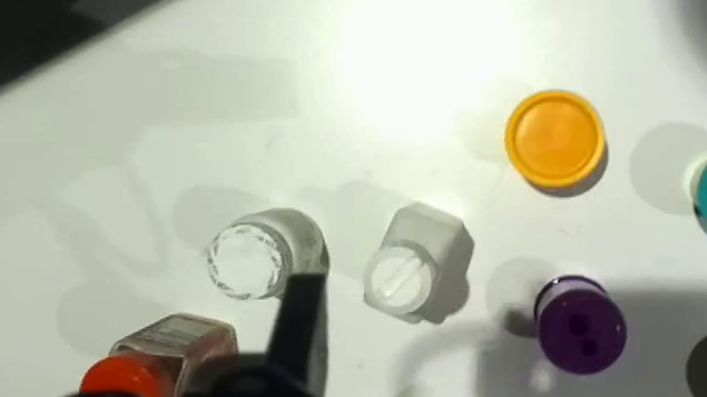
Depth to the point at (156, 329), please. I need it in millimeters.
Around 481 millimeters.
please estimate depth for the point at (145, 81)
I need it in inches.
Its depth is about 20 inches.
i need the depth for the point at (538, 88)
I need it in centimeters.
Its depth is about 47 centimeters.
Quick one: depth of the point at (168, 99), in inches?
I'd estimate 20 inches.
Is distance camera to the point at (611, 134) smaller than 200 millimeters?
nope
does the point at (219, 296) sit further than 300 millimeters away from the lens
yep
